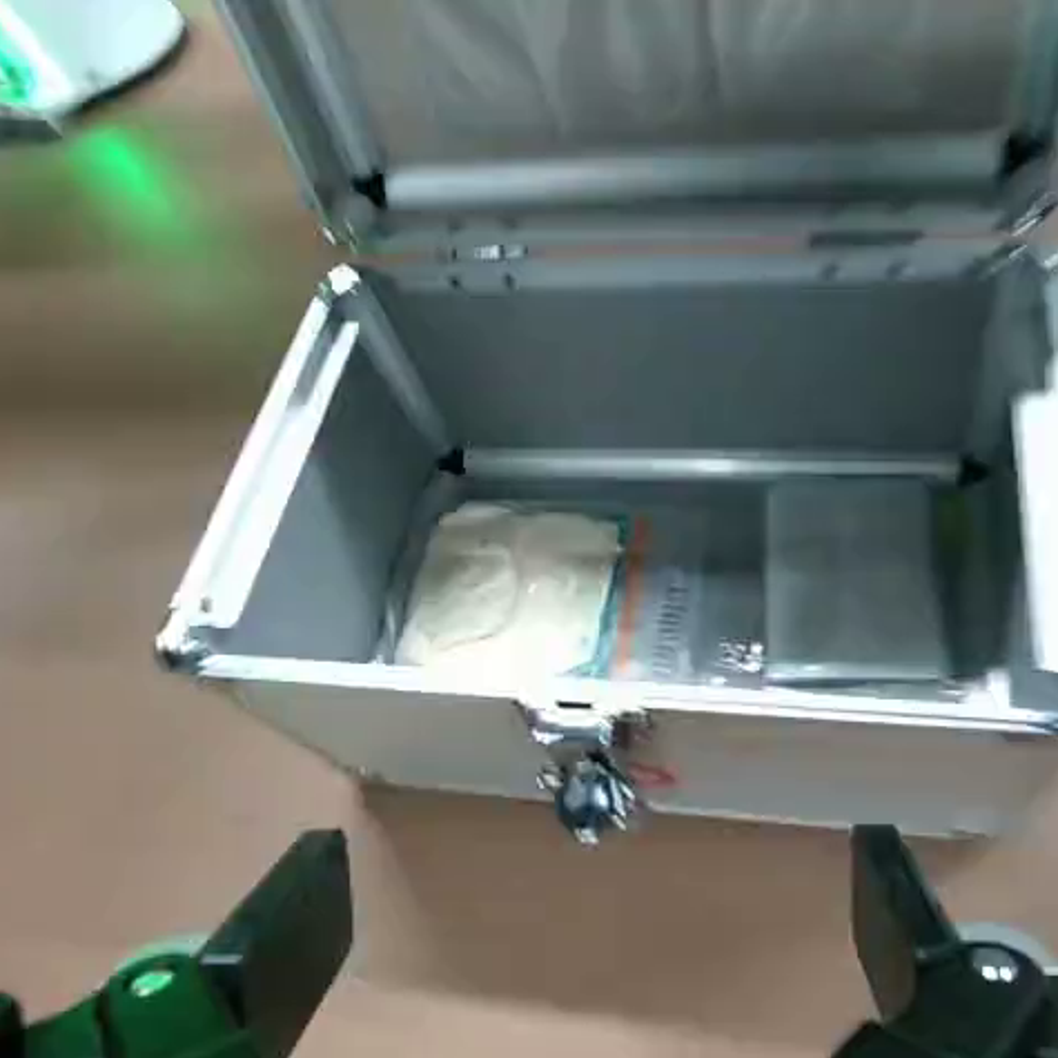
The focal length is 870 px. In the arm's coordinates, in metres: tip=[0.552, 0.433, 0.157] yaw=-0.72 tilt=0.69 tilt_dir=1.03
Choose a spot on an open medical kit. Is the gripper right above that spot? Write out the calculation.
Open medical kit: at (887, 762)
Going straight down, the gripper lands at: (705, 944)
Gap right in the picture ≈ 0.059 m
Gap up in the picture ≈ 0.032 m
Picture right, in the arm's axes = (cos(yaw), sin(yaw)) = (cos(-0.72), sin(-0.72)) = (0.752, -0.659)
Picture up, in the arm's axes = (-sin(yaw), cos(yaw)) = (0.659, 0.752)
Move = gap right × picture right + gap up × picture up = 0.059 × (0.752, -0.659) + 0.032 × (0.659, 0.752) = (0.065, -0.015) m
Goal = tip + move = (0.552, 0.433) + (0.065, -0.015) = (0.617, 0.418) m
Distance to move = √(0.065² + (-0.015)²) = 0.067 m
Lined up (within 0.02 m)? 0.067 ≥ 0.02, so no
